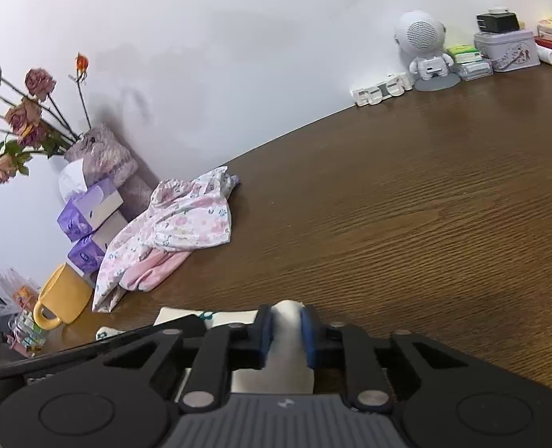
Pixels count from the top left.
Can you tell if the spot at pixel x=45, y=238 is more than 200 centimetres away from the camera? Write 1 for yes and 0 for no.
0

What's the distance to the spot at pixel x=109, y=90 from the camera position? No need to be exact. Answer in a sentence.
Along the camera's viewing axis, the spot at pixel x=109, y=90 is 56 centimetres out.

Need depth of the spot at pixel x=296, y=23 from the camera. No need to be exact. Answer in a sentence.
The z-distance from the camera to the spot at pixel x=296, y=23 is 44 centimetres.

In this picture, how far from the camera is the spot at pixel x=131, y=127? No need to be exact. Answer in a sentence.
Measured from the camera, the spot at pixel x=131, y=127 is 61 centimetres away.

Tell me the distance from the viewpoint to the spot at pixel x=83, y=91. No need to be exact. Answer in a sentence.
In camera coordinates, the spot at pixel x=83, y=91 has a depth of 56 centimetres.

Find the depth of the spot at pixel x=193, y=249. No need to be exact. Answer in a sentence.
Measured from the camera, the spot at pixel x=193, y=249 is 36 centimetres away.

How far is it from the spot at pixel x=83, y=91 over to the spot at pixel x=372, y=312? No need to be exact. Answer in a sentence.
The vector from the spot at pixel x=83, y=91 to the spot at pixel x=372, y=312 has a length of 76 centimetres.

camera to the spot at pixel x=372, y=312 distance pls
No need to be exact. Answer in a sentence.
Looking through the camera, the spot at pixel x=372, y=312 is about 18 centimetres away.

